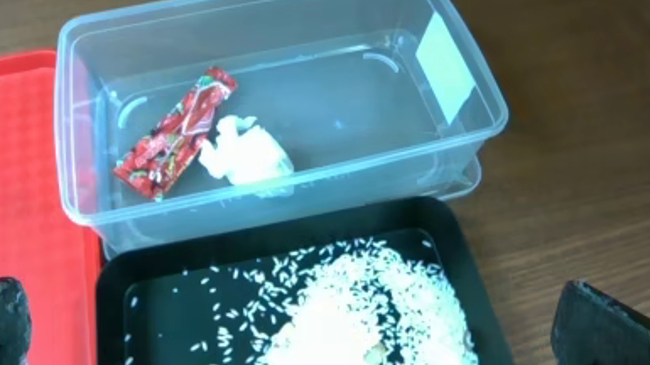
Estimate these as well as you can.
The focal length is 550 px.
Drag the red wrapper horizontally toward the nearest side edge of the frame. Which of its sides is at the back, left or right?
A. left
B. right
B.

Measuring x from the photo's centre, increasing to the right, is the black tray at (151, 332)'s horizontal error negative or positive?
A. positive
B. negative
B.

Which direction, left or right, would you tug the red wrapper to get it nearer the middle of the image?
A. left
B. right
B.

